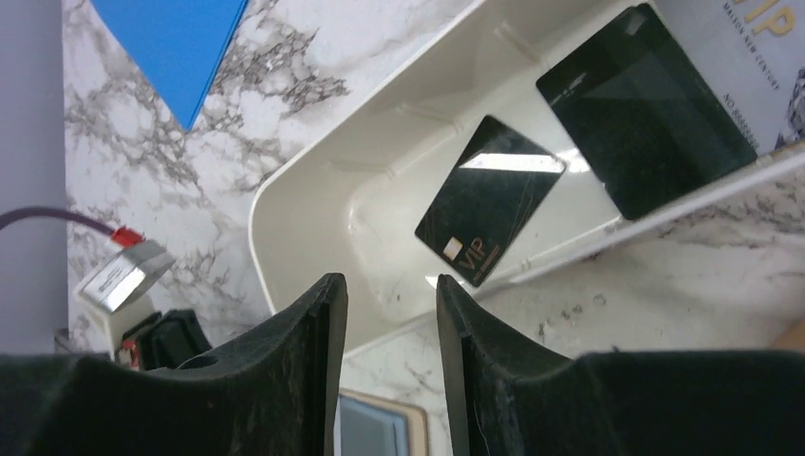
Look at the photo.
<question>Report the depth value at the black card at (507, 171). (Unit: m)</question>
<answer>0.227 metres</answer>
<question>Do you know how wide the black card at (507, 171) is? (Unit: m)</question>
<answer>0.053 metres</answer>
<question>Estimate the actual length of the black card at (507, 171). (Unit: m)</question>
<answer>0.084 metres</answer>
